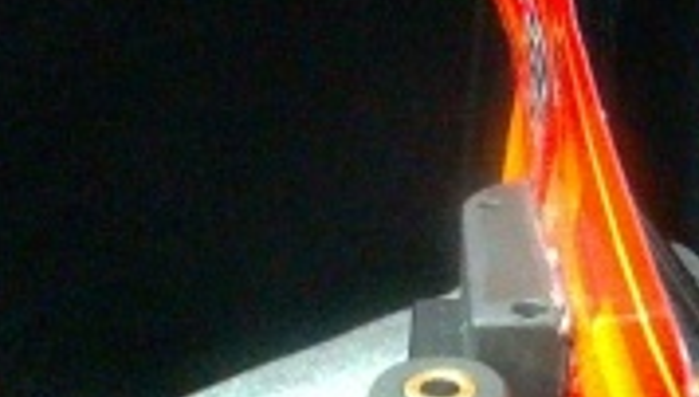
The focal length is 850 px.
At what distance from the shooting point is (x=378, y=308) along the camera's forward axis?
1457mm

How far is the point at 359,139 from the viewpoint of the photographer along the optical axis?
1.306 m

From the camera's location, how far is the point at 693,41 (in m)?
1.262

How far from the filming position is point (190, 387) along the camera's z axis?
1.338m

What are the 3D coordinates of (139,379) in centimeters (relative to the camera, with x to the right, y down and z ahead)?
(-30.3, 26.6, 128.8)

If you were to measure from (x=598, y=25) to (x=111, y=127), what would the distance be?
78.1 centimetres

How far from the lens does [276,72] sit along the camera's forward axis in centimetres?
120.2

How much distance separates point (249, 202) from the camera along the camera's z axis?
49.57 inches

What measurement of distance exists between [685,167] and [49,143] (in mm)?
967

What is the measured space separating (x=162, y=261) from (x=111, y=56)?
298mm

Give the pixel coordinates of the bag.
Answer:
(579, 178)

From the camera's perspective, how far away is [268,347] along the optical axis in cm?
137.8

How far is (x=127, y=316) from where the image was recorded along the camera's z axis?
1.238 meters

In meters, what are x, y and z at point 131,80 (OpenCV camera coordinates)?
(-0.270, -0.148, 1.117)

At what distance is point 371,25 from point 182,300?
48.3 centimetres
